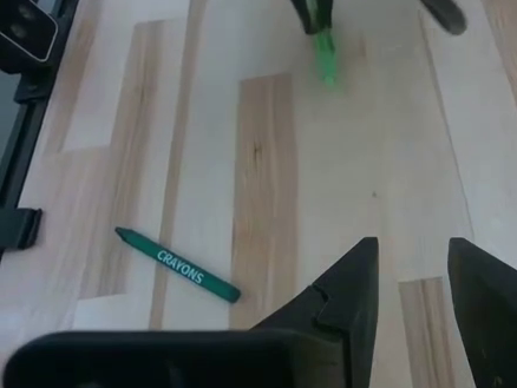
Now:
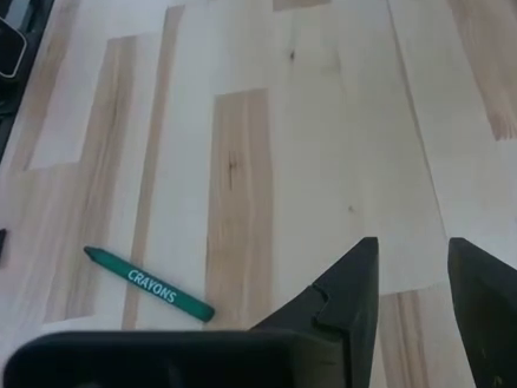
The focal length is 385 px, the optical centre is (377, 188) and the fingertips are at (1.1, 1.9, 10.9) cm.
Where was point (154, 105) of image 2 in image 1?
[180, 89]
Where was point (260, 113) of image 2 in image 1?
[285, 98]
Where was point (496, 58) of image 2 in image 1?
out of view
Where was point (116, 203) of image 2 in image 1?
[144, 185]
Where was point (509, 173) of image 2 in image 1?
out of view
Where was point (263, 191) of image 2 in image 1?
[288, 175]
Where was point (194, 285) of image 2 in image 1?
[221, 267]
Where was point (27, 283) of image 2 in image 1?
[62, 261]
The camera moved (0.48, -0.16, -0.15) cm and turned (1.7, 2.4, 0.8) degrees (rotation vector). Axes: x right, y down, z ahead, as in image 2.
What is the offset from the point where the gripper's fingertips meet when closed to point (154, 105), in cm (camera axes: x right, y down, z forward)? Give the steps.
Match in image 1: (180, 89)
Lens distortion: small
Without the rotation = (180, 89) rotated by (-1.7, -2.4, -0.8) degrees = (159, 102)
Parallax in x = 159 − 154 = 5 px, too small to triangulate
Estimated depth ≈ 26.4 cm
Right of the camera ≈ -15.5 cm
Down from the camera ≈ -5.7 cm
From the fingertips = (right, down, depth) − fingertips = (-15.5, -5.7, 26.4) − (1.1, 1.9, 10.9) = (-16.6, -7.6, 15.5) cm
Would the fingertips close on that exact spot? no
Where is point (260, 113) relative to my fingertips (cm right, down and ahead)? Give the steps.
Match in image 1: (285, 98)
Lens distortion: small
Without the rotation = (285, 98) rotated by (-1.7, -2.4, -0.8) degrees = (267, 110)
Parallax in x = 267 − 260 = 7 px, too small to triangulate
Estimated depth ≈ 25.5 cm
Right of the camera = (x − centre x) × depth ÷ focal length = (260 − 377) × 25.5 ÷ 385 = -7.7 cm
Down from the camera = (y − centre y) × depth ÷ focal length = (113 − 188) × 25.5 ÷ 385 = -5.0 cm
From the fingertips = (right, down, depth) − fingertips = (-7.7, -5.0, 25.5) − (1.1, 1.9, 10.9) = (-8.8, -6.9, 14.6) cm
Would the fingertips close on that exact spot? no
